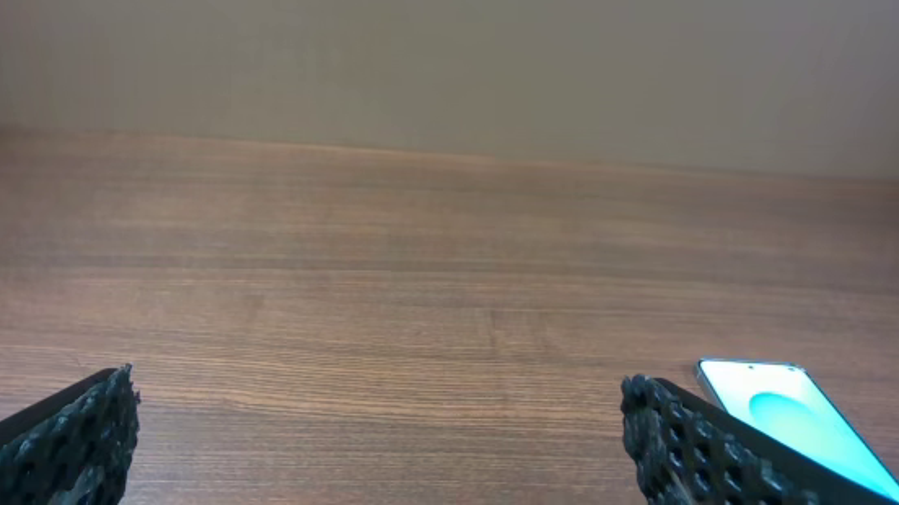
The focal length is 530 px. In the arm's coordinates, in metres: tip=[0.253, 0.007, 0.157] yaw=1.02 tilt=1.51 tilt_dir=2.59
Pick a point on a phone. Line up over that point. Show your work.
Phone: pixel (769, 393)
Going straight down, the gripper lands: below the image
Error right in the image ≈ 0.244 m
Error up in the image ≈ 0.159 m
Image right, in the arm's axes = (cos(yaw), sin(yaw)) = (cos(1.02), sin(1.02)) = (0.523, 0.852)
Image up, in the arm's axes = (-sin(yaw), cos(yaw)) = (-0.852, 0.523)
Move = error right × image right + error up × image up = 0.244 × (0.523, 0.852) + 0.159 × (-0.852, 0.523) = (-0.008, 0.291) m
New position = tip + move = (0.253, 0.007) + (-0.008, 0.291) = (0.245, 0.298) m
Length of the move = √((-0.008)² + 0.291²) = 0.291 m
Lined up before the move (within 0.02 m)? 0.291 ≥ 0.02, so no
